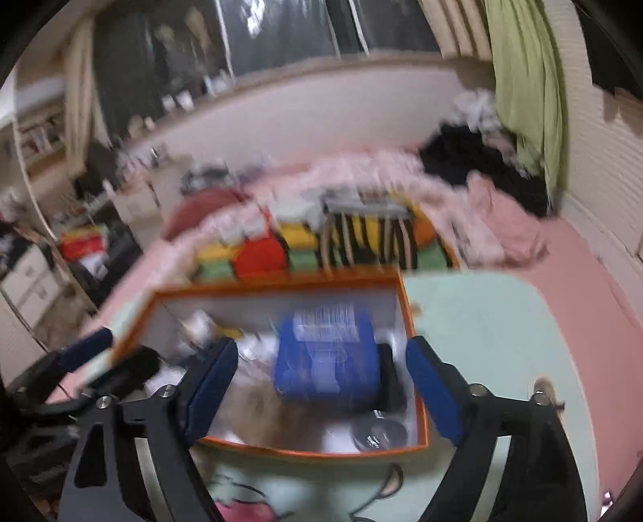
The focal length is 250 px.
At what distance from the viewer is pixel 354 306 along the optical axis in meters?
0.200

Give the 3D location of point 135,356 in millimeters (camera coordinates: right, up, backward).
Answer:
(-106, -48, -106)

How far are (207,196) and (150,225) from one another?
22.03 inches

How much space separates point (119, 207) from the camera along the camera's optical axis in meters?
1.049

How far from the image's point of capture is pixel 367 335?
0.154m

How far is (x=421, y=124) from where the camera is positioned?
3.331 ft

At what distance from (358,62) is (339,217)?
3.617 feet

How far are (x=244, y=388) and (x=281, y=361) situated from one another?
0.211ft

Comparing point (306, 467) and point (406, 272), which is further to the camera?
point (406, 272)

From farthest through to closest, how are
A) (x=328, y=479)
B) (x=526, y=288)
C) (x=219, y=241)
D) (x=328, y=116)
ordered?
(x=328, y=116), (x=219, y=241), (x=526, y=288), (x=328, y=479)

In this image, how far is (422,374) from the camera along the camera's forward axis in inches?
3.56

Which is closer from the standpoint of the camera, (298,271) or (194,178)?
(298,271)

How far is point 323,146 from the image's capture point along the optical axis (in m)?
1.175

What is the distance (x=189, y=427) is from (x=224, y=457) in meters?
0.133

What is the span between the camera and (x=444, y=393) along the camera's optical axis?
0.072m

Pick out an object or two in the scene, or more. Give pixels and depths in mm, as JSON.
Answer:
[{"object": "blue pack", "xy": [328, 361], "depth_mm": 142}]

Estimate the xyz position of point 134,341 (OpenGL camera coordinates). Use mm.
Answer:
(-175, -65, -178)

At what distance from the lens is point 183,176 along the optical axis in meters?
1.195
